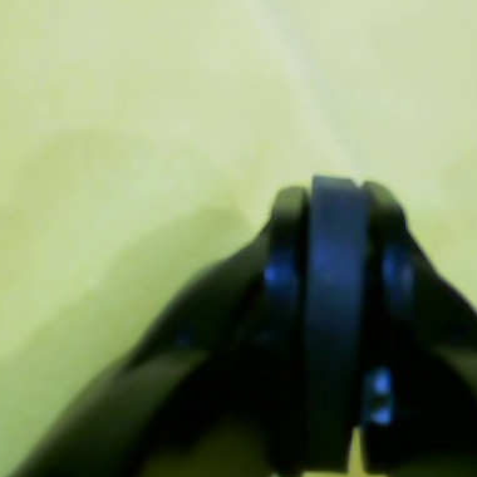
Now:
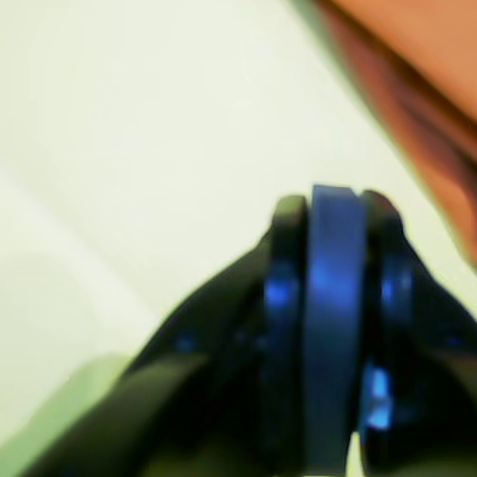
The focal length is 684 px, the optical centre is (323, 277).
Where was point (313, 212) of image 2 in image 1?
on the gripper
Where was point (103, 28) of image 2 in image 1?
out of view
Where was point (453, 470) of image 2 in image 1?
on the gripper
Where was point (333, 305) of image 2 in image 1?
moved
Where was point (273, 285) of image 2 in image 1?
on the gripper
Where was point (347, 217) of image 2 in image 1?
on the gripper
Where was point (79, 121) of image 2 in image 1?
out of view
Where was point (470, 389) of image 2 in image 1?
on the gripper
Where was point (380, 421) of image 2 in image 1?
on the gripper
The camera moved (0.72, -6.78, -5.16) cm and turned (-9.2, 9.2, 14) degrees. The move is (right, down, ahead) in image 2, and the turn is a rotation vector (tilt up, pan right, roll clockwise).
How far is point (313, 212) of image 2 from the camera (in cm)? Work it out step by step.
Match in image 1: it moves with the camera, so can't triangulate
Depth ≈ 10.1 cm
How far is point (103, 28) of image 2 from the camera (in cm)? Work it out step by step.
Match in image 1: out of view, so can't triangulate
Depth ≈ 20.6 cm
